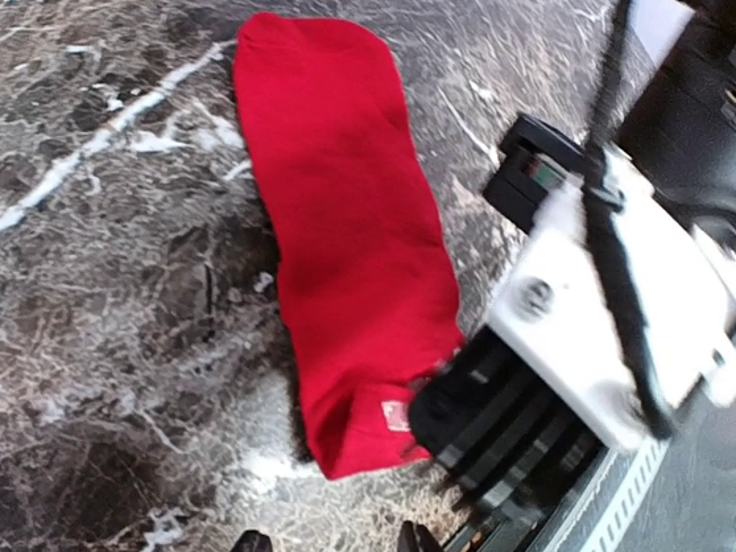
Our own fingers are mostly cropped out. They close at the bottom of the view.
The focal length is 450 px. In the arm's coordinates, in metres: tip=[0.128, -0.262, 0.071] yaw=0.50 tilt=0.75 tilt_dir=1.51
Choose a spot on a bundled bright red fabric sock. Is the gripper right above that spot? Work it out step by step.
Bundled bright red fabric sock: pixel (367, 281)
Where the gripper would land: (251, 490)
Offset right in the image ≈ 0.042 m
Offset up in the image ≈ 0.075 m
Image right, in the arm's axes = (cos(yaw), sin(yaw)) = (cos(0.50), sin(0.50)) = (0.878, 0.479)
Image up, in the arm's axes = (-sin(yaw), cos(yaw)) = (-0.479, 0.878)
Move = offset right × image right + offset up × image up = 0.042 × (0.878, 0.479) + 0.075 × (-0.479, 0.878) = (0.001, 0.086) m
New position = tip + move = (0.128, -0.262) + (0.001, 0.086) = (0.129, -0.176) m
Distance to move = √(0.001² + 0.086²) = 0.086 m
Lined up (within 0.02 m)? 0.086 ≥ 0.02, so no
